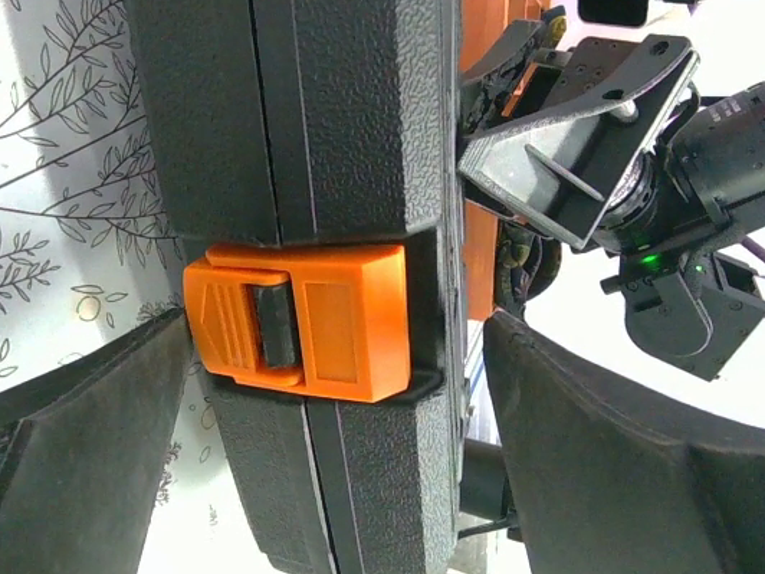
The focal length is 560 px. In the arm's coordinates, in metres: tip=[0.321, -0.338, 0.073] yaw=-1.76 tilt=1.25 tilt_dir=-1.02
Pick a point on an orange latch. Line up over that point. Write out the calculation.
Orange latch: at (350, 318)
Where the gripper would land: (334, 320)
Offset right in the image ~ -0.024 m (measured parallel to the ground, though from here the point appears right of the landing spot)
Offset up in the image ~ 0.009 m
Image right, in the arm's axes = (cos(yaw), sin(yaw)) = (cos(-1.76), sin(-1.76)) = (-0.188, -0.982)
Image up, in the arm's axes = (-sin(yaw), cos(yaw)) = (0.982, -0.188)
Move = offset right * image right + offset up * image up = -0.024 * (-0.188, -0.982) + 0.009 * (0.982, -0.188) = (0.013, 0.022) m
New position = tip + move = (0.321, -0.338) + (0.013, 0.022) = (0.334, -0.316) m
Length of the move = sqrt(0.013**2 + 0.022**2) = 0.026 m
Lined up to begin with (within 0.02 m)? 0.026 >= 0.02, so no
